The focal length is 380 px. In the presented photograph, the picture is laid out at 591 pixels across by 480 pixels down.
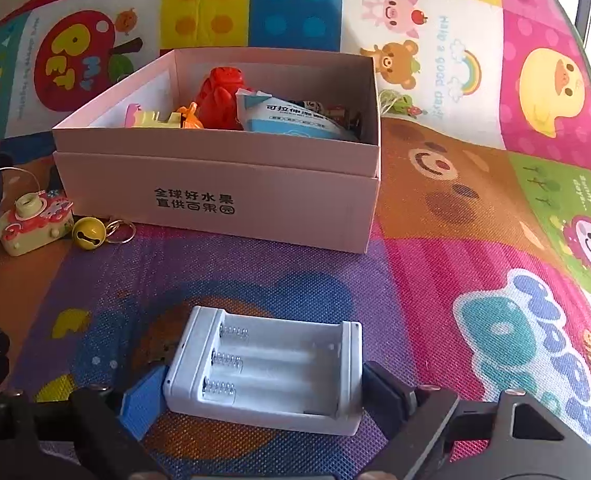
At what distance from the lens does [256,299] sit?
197mm

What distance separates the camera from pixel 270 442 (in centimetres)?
14.0

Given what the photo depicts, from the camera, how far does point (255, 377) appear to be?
127 mm

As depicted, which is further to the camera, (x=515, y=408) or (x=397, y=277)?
(x=397, y=277)

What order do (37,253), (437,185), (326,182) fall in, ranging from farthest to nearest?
(437,185)
(37,253)
(326,182)

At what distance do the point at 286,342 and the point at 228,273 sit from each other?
0.082 metres

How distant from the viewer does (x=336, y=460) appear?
13.4 cm

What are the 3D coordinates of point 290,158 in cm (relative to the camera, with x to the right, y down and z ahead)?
(-0.2, -4.1, 19.3)

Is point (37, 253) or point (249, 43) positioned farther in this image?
point (249, 43)

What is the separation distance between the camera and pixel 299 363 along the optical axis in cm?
13.1

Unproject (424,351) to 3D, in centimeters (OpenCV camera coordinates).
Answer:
(6.3, 5.2, 17.5)

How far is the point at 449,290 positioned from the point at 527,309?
5.1cm

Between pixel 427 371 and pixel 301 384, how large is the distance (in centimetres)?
7.2

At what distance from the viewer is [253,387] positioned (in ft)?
0.407

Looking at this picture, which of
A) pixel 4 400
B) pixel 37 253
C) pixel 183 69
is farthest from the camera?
pixel 183 69

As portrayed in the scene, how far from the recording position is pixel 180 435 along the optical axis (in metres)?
0.139

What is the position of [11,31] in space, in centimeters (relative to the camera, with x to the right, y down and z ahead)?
(-36.6, -29.3, 36.3)

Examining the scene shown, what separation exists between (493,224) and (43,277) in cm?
30.3

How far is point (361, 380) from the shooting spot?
0.401ft

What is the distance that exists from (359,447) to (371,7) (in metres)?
0.422

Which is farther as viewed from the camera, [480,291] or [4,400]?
[480,291]

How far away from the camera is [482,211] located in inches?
10.52

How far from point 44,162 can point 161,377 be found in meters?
0.300
